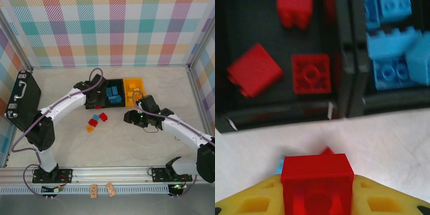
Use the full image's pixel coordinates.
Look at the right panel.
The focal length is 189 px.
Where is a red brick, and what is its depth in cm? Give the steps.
Position in the image: (317, 168)
Endpoints: (283, 189), (351, 189)
Size in pixels = 351 − 283 = 68 px
Actual size ≈ 2.8 cm
Depth = focal length × actual size ÷ size in pixels = 189 × 2.8 ÷ 68 = 7.8 cm
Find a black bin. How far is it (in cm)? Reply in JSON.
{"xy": [281, 117], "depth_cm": 17.8}
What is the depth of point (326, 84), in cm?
17.2
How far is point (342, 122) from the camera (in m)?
0.218
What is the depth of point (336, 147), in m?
0.219
